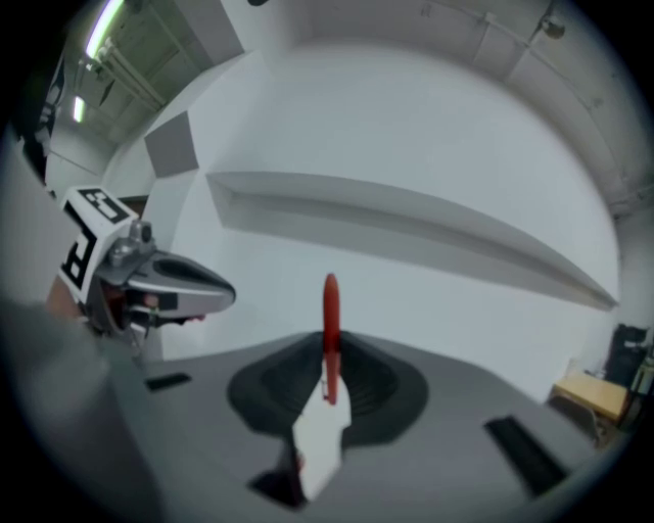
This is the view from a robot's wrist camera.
please estimate depth for point x=214, y=171
Use a full sentence.
Answer:
The camera sees point x=214, y=171 at a depth of 40.1 centimetres.
please estimate depth for the long ledge at x=409, y=220
Use a full sentence.
Answer:
The camera sees the long ledge at x=409, y=220 at a depth of 48.4 centimetres.
please estimate depth for point x=258, y=306
Use a full sentence.
Answer:
The camera sees point x=258, y=306 at a depth of 50.6 centimetres.
please estimate depth for point x=448, y=225
Use a full sentence.
Answer:
The camera sees point x=448, y=225 at a depth of 44.8 centimetres.
please estimate depth for point x=333, y=304
Use a full sentence.
Answer:
The camera sees point x=333, y=304 at a depth of 11.0 centimetres.
please estimate depth for point x=387, y=247
Use a full sentence.
Answer:
The camera sees point x=387, y=247 at a depth of 48.5 centimetres.
